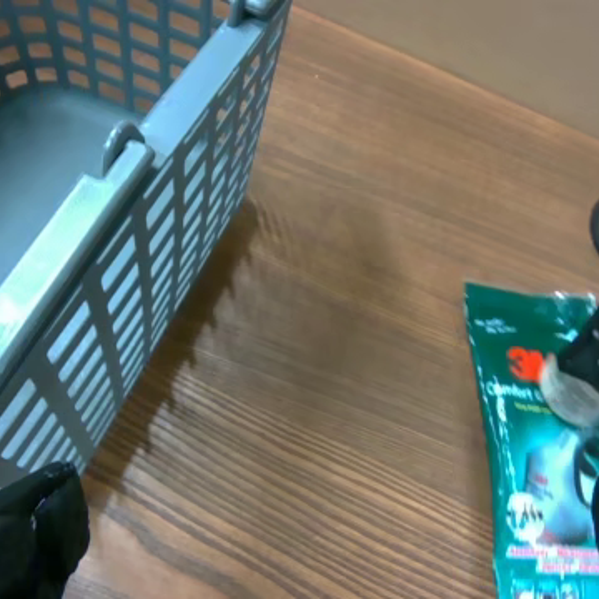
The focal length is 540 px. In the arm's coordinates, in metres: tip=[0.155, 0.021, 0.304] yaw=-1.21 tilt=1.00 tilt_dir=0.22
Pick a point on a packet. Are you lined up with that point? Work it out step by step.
Packet: at (551, 456)
Going straight down, the gripper lands at: (243, 580)
Offset right in the picture ≈ 0.240 m
Offset up in the picture ≈ 0.094 m
Picture right, in the arm's axes = (cos(yaw), sin(yaw)) = (cos(-1.21), sin(-1.21)) = (0.353, -0.936)
Picture up, in the arm's axes = (-sin(yaw), cos(yaw)) = (0.936, 0.353)
Move = offset right × picture right + offset up × picture up = 0.240 × (0.353, -0.936) + 0.094 × (0.936, 0.353) = (0.173, -0.191) m
Target = tip + move = (0.155, 0.021) + (0.173, -0.191) = (0.328, -0.170) m
Distance to move = √(0.173² + (-0.191)²) = 0.258 m
Lined up (within 0.02 m)? 0.258 ≥ 0.02, so no
